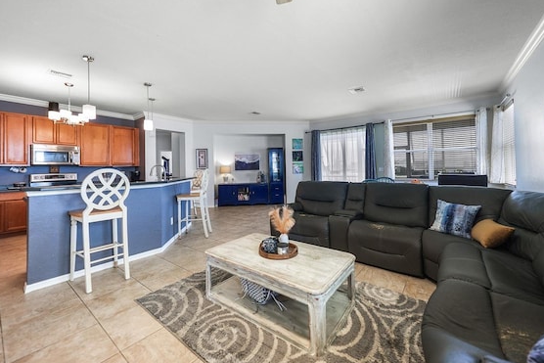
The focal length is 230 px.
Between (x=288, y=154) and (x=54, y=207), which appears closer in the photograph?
(x=54, y=207)

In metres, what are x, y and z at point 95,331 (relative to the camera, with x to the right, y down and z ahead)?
(-1.28, 1.08, 1.66)

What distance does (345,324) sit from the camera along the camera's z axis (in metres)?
1.66

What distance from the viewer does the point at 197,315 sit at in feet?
5.91

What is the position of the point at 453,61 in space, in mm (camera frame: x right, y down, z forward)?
(2449, -1624, 3017)

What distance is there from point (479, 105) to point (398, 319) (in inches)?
200

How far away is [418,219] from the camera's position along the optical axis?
2647mm

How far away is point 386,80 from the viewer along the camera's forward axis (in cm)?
367

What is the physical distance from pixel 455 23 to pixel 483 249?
218 cm

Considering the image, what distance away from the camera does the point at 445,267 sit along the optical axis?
5.44ft

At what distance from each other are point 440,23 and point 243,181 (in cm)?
613

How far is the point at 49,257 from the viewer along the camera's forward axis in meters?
2.33

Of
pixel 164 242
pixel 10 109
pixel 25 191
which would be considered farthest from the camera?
pixel 10 109

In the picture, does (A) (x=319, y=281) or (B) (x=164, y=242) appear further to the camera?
(B) (x=164, y=242)

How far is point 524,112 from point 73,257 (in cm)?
564

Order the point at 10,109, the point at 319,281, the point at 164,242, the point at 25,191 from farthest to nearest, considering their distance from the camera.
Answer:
the point at 10,109
the point at 164,242
the point at 25,191
the point at 319,281

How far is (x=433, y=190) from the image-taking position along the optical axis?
268 centimetres

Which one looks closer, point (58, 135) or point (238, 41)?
point (238, 41)

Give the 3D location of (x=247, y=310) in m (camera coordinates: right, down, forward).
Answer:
(-0.20, 1.02, 1.81)

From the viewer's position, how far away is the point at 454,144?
4.95 meters

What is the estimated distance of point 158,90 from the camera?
4.00 meters

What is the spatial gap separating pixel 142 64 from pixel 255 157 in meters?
4.74

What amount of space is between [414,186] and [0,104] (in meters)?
6.84
